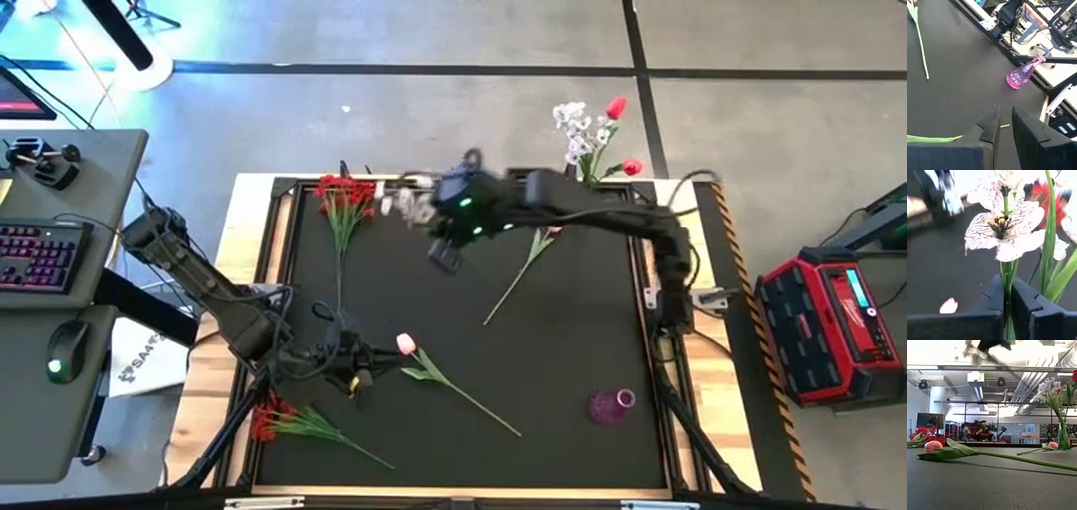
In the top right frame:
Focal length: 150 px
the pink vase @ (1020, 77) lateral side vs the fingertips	right
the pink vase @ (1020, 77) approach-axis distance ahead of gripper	41.0 centimetres
